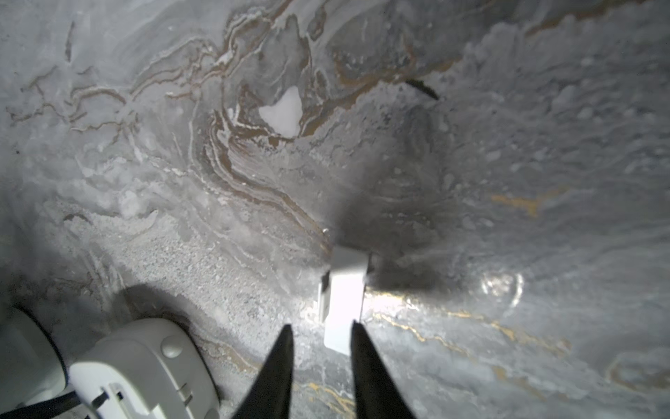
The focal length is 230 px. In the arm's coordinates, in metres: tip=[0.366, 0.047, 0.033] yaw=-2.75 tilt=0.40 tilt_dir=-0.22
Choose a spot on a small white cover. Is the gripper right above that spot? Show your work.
Small white cover: pixel (343, 289)
Going straight down, the gripper lands at: (342, 301)
Gap right in the picture: about 0.000 m
Gap up in the picture: about 0.006 m
Picture right, in the arm's axes = (cos(yaw), sin(yaw)) = (cos(-2.75), sin(-2.75)) = (-0.924, -0.382)
Picture up, in the arm's axes = (-sin(yaw), cos(yaw)) = (0.382, -0.924)
Move = gap right * picture right + gap up * picture up = 0.000 * (-0.924, -0.382) + 0.006 * (0.382, -0.924) = (0.002, -0.006) m
Target = tip + move = (0.366, 0.047) + (0.002, -0.006) = (0.368, 0.041) m
Distance to move = sqrt(0.002^2 + (-0.006)^2) = 0.006 m
Lined up (within 0.02 m)? 0.006 < 0.02, so yes
